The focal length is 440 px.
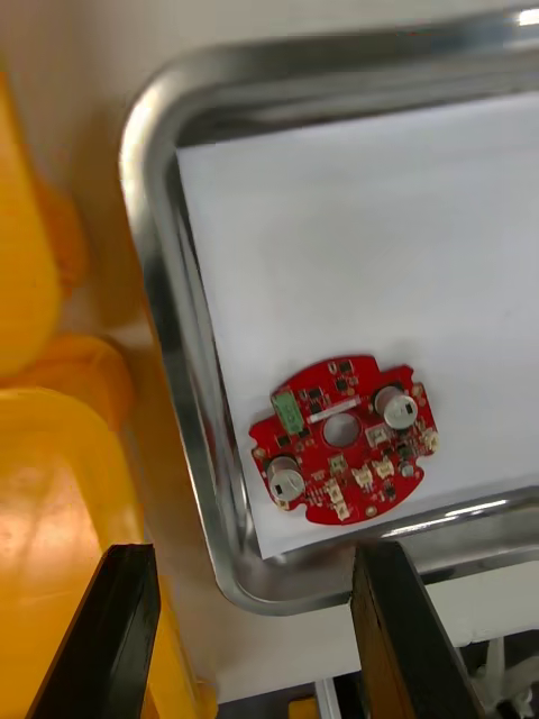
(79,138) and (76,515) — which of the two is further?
(76,515)

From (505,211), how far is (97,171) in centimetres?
17.6

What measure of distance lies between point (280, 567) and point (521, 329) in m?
0.18

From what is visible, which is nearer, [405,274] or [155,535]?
[405,274]

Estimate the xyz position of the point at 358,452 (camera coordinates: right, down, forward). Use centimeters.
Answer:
(5.0, 5.2, 22.2)

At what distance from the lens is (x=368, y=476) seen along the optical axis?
8.59 inches

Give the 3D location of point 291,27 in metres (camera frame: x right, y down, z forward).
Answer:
(0.012, -0.119, 0.162)

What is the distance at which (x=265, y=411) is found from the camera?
216 millimetres

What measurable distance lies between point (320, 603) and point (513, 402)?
0.489 ft

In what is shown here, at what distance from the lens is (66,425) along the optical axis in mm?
133

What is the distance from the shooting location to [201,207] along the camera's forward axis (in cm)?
17.7

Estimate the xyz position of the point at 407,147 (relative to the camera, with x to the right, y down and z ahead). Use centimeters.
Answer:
(6.1, -8.3, 18.1)

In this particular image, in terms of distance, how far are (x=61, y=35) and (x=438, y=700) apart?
0.21 meters

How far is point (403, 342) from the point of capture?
214mm

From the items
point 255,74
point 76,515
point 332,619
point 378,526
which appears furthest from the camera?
point 332,619

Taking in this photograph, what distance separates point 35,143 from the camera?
6.45 inches

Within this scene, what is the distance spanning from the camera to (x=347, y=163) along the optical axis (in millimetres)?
180

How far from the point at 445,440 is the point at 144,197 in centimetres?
19.6

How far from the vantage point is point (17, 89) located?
157mm

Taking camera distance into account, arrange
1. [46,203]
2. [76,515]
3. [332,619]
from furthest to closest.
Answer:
[332,619], [76,515], [46,203]

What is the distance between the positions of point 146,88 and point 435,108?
0.12m

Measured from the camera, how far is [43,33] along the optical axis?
0.15m

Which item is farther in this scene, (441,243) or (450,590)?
(450,590)
